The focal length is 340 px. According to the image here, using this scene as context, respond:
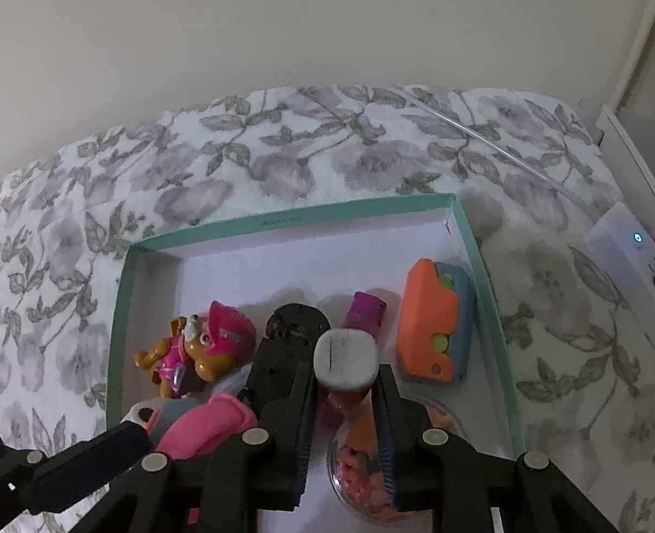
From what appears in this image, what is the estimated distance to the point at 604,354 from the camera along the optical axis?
0.167m

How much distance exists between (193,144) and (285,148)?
0.102 metres

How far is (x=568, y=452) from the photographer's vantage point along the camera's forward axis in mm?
142

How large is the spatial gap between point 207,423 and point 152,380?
0.329 feet

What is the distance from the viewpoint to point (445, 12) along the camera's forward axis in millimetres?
253

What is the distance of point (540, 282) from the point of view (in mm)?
198

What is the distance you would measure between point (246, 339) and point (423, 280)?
0.103m

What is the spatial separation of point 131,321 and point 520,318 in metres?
0.259

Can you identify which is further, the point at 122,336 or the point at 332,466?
the point at 122,336

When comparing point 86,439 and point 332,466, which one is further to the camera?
point 86,439

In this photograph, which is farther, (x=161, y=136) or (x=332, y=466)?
(x=161, y=136)

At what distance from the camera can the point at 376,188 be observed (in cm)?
24.6

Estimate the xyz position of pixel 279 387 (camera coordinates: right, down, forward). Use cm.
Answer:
(-2.4, 6.0, 15.8)

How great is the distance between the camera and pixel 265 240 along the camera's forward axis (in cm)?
22.6

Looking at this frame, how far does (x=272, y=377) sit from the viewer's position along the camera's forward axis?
16.2cm

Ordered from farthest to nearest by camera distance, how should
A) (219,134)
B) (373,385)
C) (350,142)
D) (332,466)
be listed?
(219,134), (350,142), (332,466), (373,385)

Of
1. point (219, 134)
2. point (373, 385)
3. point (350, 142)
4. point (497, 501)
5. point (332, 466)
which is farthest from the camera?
point (219, 134)

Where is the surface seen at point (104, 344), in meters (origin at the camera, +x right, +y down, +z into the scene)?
(-0.171, 0.057, 0.210)

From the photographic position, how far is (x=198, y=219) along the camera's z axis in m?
0.251

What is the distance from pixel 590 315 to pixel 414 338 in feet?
0.460

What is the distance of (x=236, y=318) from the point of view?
6.73 inches

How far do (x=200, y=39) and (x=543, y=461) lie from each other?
420mm

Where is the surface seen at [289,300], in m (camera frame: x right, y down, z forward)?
(-0.024, 0.021, 0.209)
